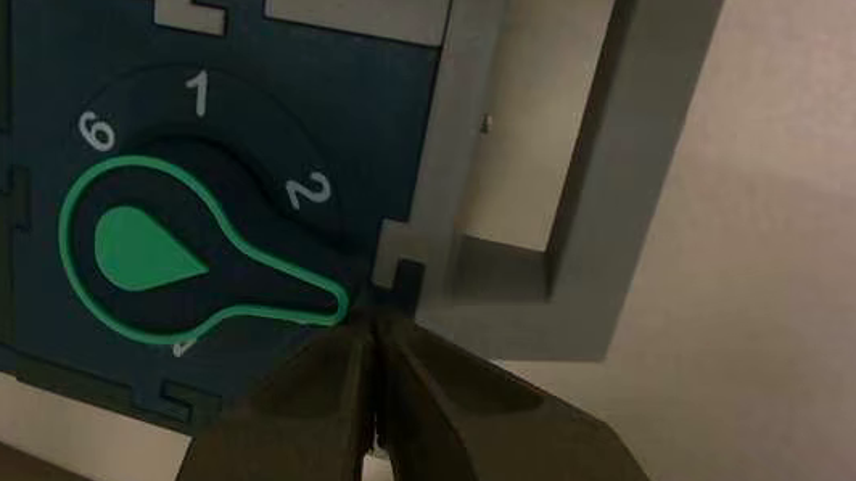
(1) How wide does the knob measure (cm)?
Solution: Roughly 5.2 centimeters.
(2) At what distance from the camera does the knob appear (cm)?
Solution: Roughly 14.2 centimeters.
